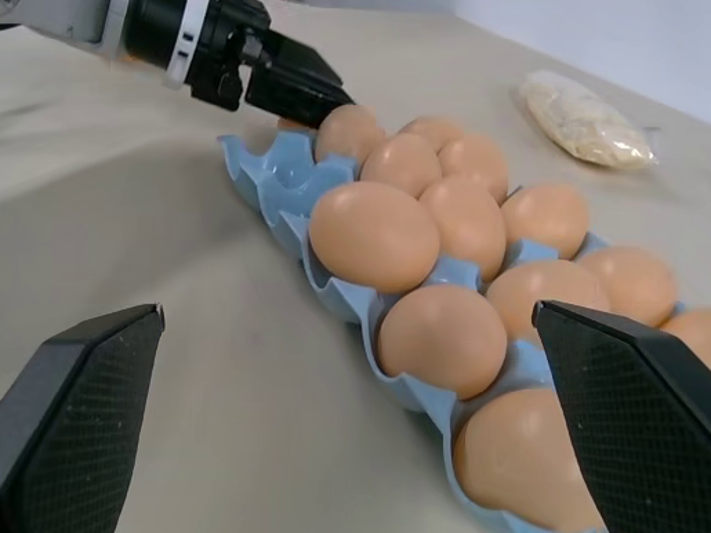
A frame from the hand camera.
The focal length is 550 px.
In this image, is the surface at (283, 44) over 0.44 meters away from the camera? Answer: no
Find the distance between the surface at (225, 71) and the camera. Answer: 0.301 meters
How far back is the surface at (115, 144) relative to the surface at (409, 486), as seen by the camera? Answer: 0.144 meters
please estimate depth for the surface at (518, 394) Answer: 0.171 meters
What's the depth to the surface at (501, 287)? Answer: 0.214 meters
